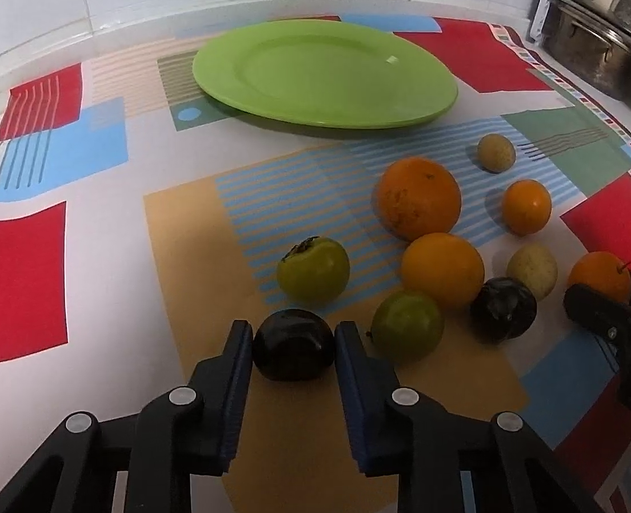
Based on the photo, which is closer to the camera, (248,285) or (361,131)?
(248,285)

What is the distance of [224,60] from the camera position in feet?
0.83

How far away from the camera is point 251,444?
0.369 ft

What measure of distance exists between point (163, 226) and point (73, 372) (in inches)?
3.36

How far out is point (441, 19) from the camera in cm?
40.0

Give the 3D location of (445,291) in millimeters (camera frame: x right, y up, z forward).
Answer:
(52, -14, 132)

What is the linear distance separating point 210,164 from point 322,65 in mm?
156

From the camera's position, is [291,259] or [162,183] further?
[162,183]

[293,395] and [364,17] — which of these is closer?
[293,395]

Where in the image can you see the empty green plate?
[326,74]

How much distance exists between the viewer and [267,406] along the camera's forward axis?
0.399 feet

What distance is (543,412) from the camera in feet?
0.40

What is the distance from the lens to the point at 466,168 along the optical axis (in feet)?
0.70

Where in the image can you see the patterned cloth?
[6, 277]

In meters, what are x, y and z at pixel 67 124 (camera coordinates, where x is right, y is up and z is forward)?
(-0.201, 0.106, 0.218)

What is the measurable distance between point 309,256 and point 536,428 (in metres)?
0.13

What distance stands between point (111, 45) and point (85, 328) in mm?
299

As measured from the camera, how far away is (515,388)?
5.13 inches

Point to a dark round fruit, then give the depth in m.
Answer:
[294, 350], 0.114 m

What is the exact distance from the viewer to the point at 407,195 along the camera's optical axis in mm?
151
